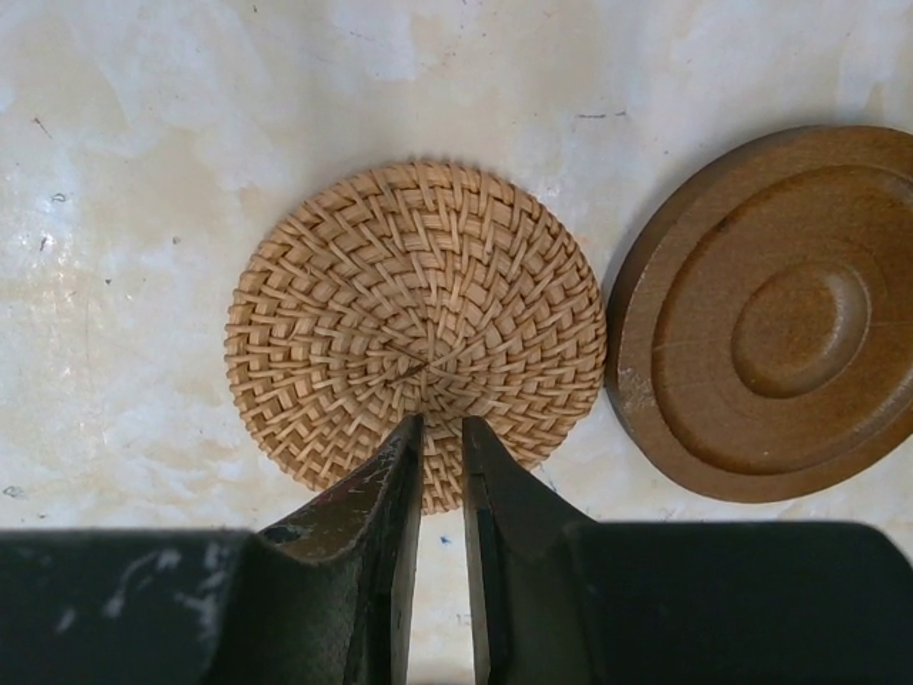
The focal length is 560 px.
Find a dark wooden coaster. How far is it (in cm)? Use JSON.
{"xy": [762, 300], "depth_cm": 15.3}
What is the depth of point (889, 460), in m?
0.187
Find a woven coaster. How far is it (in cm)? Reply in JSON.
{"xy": [422, 288], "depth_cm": 13.8}
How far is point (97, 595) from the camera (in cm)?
3.1
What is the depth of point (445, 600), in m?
0.185
